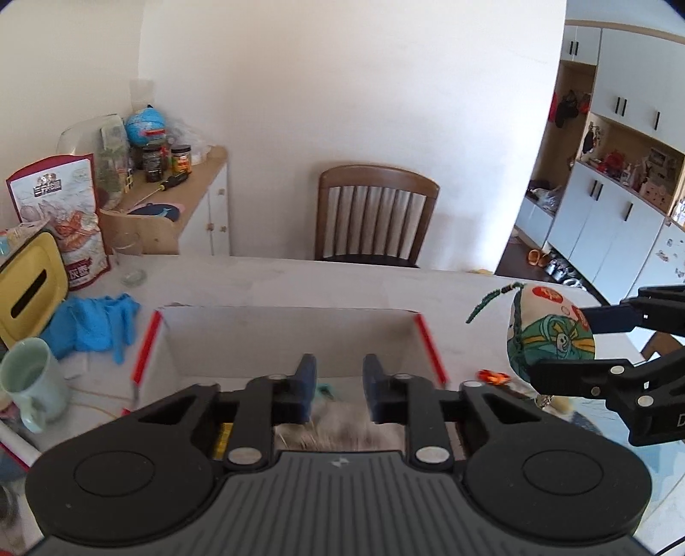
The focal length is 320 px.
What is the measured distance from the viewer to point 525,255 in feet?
8.296

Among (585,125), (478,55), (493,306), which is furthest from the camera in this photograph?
(585,125)

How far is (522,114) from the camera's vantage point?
1.041m

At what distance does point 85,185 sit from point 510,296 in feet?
2.618

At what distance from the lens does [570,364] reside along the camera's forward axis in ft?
0.407

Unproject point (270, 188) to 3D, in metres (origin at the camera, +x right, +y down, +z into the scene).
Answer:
(-0.253, -0.357, 1.132)

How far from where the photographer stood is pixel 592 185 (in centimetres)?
182.7

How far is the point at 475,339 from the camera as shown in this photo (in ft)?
1.553

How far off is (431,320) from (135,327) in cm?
45.3

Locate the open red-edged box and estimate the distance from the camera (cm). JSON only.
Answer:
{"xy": [282, 329], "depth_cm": 32.9}

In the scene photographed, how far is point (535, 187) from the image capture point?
2619 mm

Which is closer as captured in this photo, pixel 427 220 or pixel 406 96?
pixel 406 96

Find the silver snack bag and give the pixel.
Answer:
(342, 432)

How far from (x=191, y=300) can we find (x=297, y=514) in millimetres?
472

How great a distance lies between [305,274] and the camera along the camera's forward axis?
55.2 cm

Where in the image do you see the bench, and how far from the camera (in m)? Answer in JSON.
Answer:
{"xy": [428, 291], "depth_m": 0.559}

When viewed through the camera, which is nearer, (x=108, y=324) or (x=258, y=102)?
(x=108, y=324)

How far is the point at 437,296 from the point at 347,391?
270mm

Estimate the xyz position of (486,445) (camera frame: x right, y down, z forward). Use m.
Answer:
(0.032, 0.035, 0.059)

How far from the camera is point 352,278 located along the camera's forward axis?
561 mm

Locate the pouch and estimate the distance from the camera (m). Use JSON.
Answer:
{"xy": [549, 338], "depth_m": 0.146}
